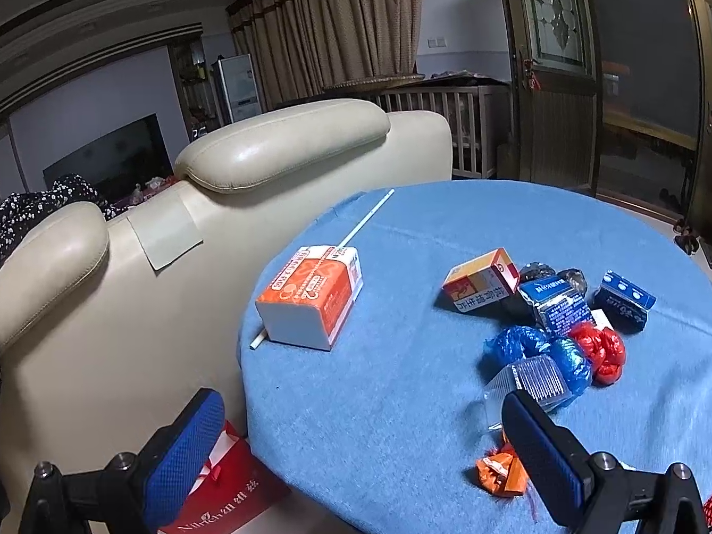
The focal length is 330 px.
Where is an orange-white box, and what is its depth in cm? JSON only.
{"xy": [307, 303], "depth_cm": 34.7}
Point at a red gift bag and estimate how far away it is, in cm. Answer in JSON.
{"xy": [233, 488], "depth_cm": 62.9}
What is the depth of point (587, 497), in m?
0.05
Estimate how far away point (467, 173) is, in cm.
207.7
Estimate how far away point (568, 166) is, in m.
1.83
